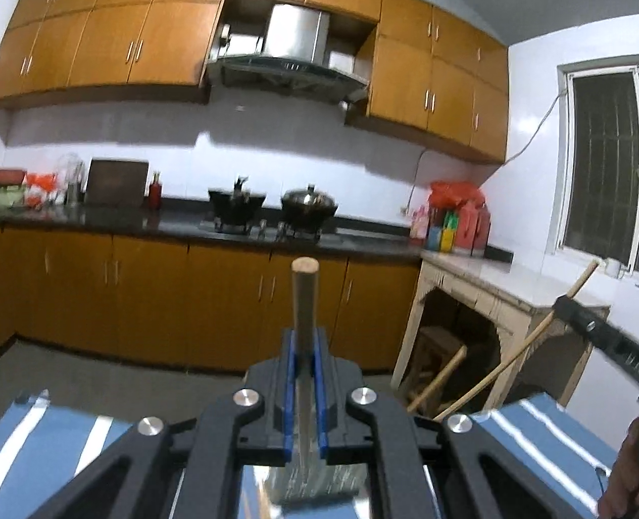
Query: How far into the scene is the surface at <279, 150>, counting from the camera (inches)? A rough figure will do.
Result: 72 inches
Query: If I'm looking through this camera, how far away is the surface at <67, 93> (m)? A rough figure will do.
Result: 1.18 metres
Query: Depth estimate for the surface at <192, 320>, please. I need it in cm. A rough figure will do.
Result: 139 centimetres
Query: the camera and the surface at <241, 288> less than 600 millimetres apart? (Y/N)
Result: N
